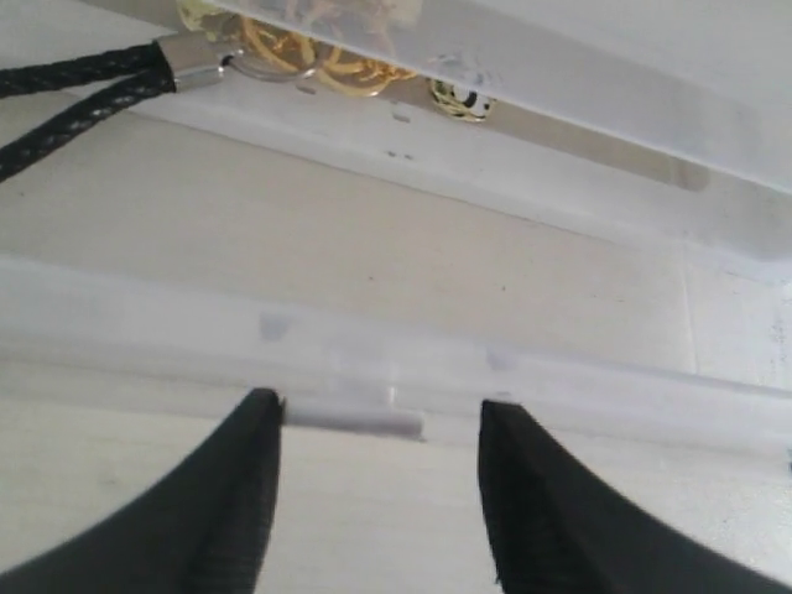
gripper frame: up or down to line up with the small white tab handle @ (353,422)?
down

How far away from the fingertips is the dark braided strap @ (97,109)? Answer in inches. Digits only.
4.4

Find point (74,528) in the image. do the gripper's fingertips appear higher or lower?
higher

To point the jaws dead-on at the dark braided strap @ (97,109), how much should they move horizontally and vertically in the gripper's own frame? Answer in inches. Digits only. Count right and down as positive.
(-2.9, -2.2)

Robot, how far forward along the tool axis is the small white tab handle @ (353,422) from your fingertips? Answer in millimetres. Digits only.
34

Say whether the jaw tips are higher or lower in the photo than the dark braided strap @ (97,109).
lower

